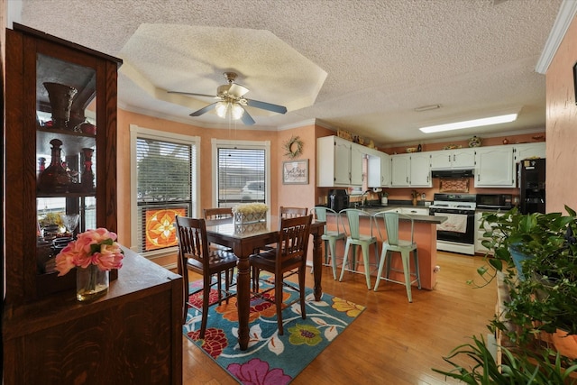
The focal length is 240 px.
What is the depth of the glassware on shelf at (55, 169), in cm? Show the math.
Opposite edges: (53, 138), (53, 193)
Physical size ≈ 22.2 cm
Size in pixels = 193 − 138 = 55 px
Distance = focal length × physical size / size in pixels = 240 × 22.2 / 55 = 96.9 cm
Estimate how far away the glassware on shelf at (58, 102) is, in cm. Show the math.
Opposite edges: (60, 83), (60, 128)
Physical size ≈ 18.5 cm
Size in pixels = 128 − 83 = 45 px
Distance = focal length × physical size / size in pixels = 240 × 18.5 / 45 = 98.7 cm
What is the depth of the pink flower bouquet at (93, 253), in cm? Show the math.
Opposite edges: (54, 260), (123, 253)
Physical size ≈ 24.0 cm
Size in pixels = √((123 − 54)² + (260 − 253)²) = 69 px
Distance = focal length × physical size / size in pixels = 240 × 24.0 / 69 = 83.5 cm
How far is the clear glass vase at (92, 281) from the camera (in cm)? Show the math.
Opposite edges: (91, 264), (91, 300)
Physical size ≈ 13.1 cm
Size in pixels = 300 − 264 = 36 px
Distance = focal length × physical size / size in pixels = 240 × 13.1 / 36 = 87.3 cm
